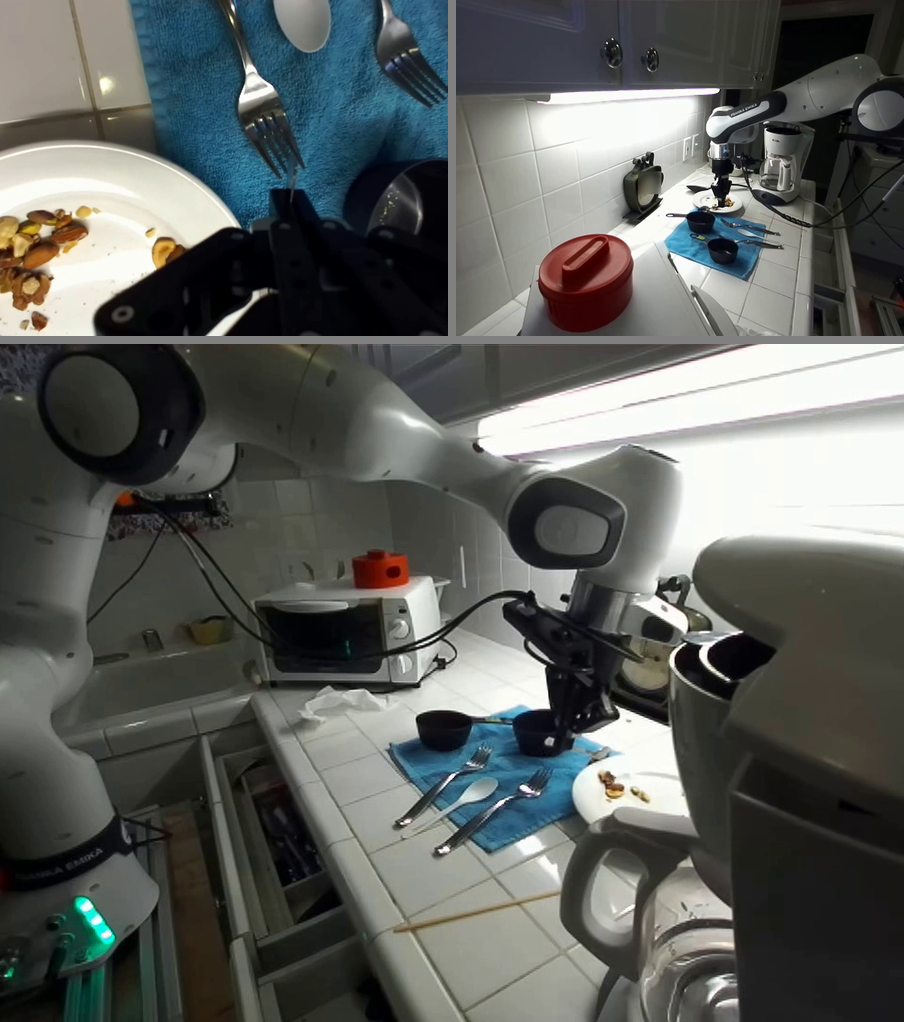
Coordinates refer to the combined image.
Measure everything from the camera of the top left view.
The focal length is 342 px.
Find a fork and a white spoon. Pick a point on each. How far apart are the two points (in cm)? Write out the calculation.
Fork: pixel (262, 104), depth ≈ 21.9 cm
White spoon: pixel (307, 24), depth ≈ 21.0 cm
Offset in the image plane ≈ 5.5 cm
Depth offset = 21.9 − 21.0 = 0.9 cm
Total distance = √(offset in the image plane² + depth offset²) = √(5.5² + 0.9²) = 5.6 cm
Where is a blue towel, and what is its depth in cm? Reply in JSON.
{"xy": [201, 93], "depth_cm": 20.8}
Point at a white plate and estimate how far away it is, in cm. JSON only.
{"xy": [80, 161], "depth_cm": 18.9}
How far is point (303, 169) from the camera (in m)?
0.215
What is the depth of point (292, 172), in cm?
22.7
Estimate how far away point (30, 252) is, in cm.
19.7
